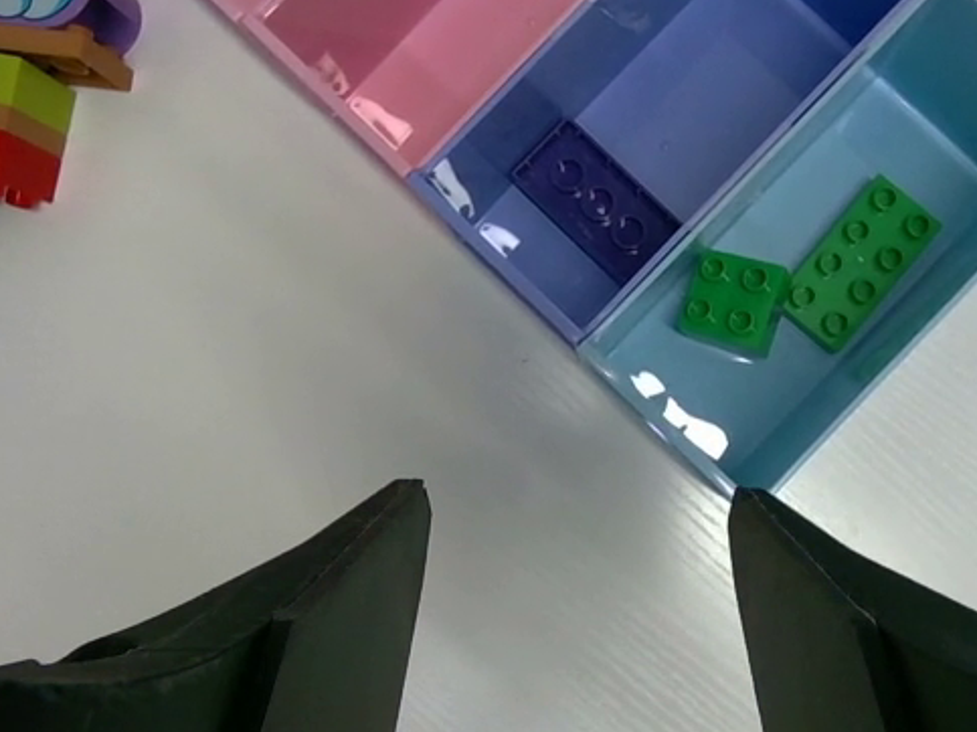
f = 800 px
**If you cut the photo vertically between the dark blue brick at <569, 178> and the square green lego at <737, 292>, would the square green lego at <737, 292> be on the left-hand piece?
(A) no (B) yes**
A

**Pushing the dark blue brick at <569, 178> over toward the square green lego at <737, 292>: right or left, camera view?
(A) right (B) left**
A

